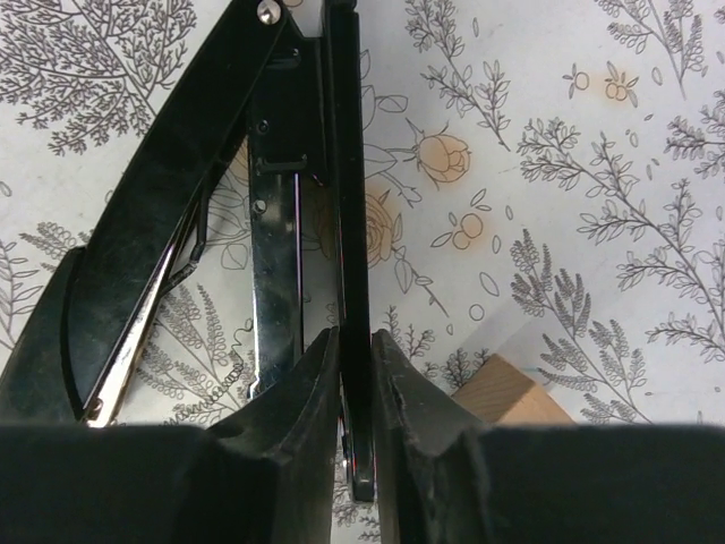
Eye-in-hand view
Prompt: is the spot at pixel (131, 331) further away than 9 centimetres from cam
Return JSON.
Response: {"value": true}

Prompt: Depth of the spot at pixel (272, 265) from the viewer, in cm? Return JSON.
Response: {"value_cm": 14.4}

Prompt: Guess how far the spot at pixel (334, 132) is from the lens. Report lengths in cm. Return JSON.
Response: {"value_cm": 12.4}

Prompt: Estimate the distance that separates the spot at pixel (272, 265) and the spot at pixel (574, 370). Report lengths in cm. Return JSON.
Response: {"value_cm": 12.9}

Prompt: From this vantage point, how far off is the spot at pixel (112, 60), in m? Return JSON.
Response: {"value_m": 0.146}

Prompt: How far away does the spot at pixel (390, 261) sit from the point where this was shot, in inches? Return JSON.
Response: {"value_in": 6.8}

